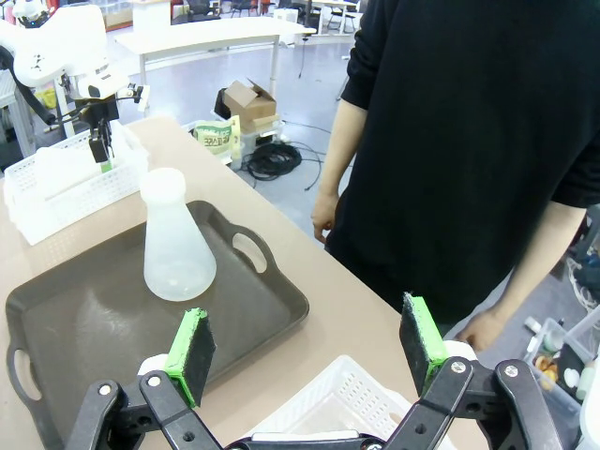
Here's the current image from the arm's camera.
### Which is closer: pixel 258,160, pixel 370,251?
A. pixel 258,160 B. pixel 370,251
B

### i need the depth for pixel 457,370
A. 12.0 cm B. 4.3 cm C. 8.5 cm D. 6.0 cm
C

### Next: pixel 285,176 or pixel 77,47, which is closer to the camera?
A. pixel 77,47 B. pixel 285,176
A

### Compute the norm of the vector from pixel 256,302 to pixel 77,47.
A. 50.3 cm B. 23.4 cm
A

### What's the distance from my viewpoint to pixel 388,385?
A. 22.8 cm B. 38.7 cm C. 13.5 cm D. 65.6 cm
B

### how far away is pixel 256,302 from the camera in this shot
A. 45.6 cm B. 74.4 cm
A

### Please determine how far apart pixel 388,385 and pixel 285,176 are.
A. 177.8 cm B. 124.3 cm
A

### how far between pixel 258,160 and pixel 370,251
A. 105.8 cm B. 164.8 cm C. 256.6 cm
B

